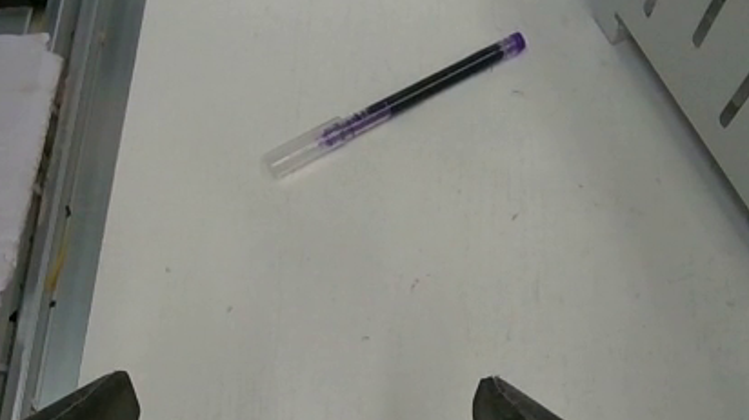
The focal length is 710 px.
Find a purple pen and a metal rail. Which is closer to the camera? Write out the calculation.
Purple pen: pixel (397, 104), depth ≈ 35.0 cm
Metal rail: pixel (88, 142), depth ≈ 38.8 cm
Depths: 35.0 < 38.8
Answer: purple pen
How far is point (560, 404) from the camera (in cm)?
30.2
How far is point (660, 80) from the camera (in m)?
0.343
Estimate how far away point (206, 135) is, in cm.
36.5
